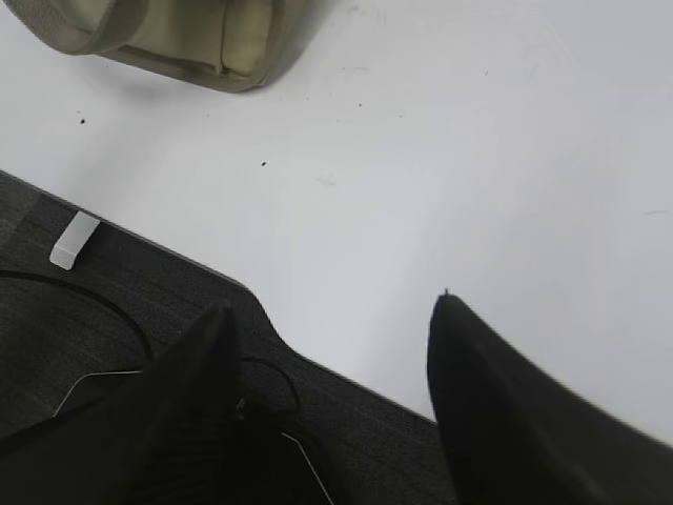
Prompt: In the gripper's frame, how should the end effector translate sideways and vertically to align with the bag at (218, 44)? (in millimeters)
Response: left: 75 mm and up: 44 mm

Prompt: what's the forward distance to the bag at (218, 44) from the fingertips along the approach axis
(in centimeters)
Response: 28.8 cm

